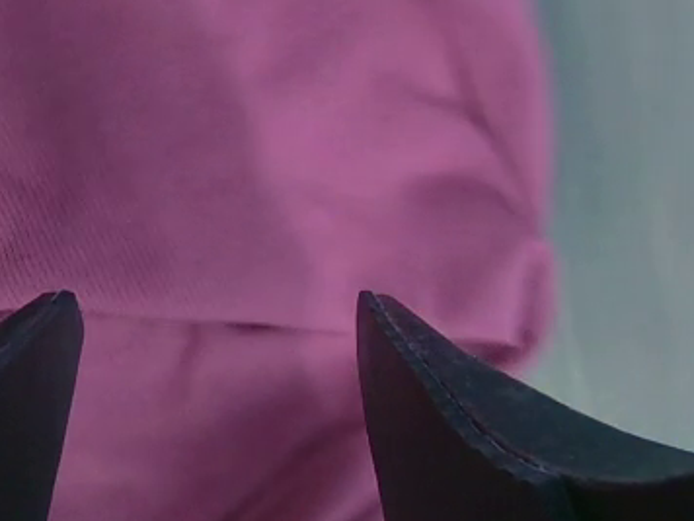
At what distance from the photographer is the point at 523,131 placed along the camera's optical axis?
0.221 meters

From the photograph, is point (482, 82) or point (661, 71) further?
point (661, 71)

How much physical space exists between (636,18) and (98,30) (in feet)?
0.502

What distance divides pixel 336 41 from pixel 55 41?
0.069 meters

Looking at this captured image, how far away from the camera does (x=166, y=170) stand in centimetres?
18.3

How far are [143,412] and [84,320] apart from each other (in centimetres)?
3.1

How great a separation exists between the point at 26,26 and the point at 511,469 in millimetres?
149

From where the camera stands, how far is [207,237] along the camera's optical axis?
0.623 ft

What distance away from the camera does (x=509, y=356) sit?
9.07 inches

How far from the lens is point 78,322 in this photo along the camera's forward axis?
146 millimetres

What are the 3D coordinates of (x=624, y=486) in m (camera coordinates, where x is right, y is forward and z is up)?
(0.016, 0.048, -0.013)

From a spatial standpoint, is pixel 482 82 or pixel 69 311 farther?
pixel 482 82

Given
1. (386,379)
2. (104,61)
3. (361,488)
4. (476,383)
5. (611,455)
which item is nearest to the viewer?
(611,455)

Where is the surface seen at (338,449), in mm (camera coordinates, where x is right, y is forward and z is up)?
(-3, 235, -57)

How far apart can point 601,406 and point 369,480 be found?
8.9 cm

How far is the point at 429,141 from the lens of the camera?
210 millimetres

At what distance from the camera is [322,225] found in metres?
0.203

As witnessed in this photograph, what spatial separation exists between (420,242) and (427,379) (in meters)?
0.119

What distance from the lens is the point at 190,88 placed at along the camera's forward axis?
17.9cm

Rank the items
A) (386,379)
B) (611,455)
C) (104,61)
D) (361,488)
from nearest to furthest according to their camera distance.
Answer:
(611,455) < (386,379) < (104,61) < (361,488)

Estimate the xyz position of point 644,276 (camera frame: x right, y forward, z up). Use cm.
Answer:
(9.5, 26.0, -0.5)

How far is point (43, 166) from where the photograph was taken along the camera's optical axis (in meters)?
0.176

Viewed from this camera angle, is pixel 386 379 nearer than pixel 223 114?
Yes
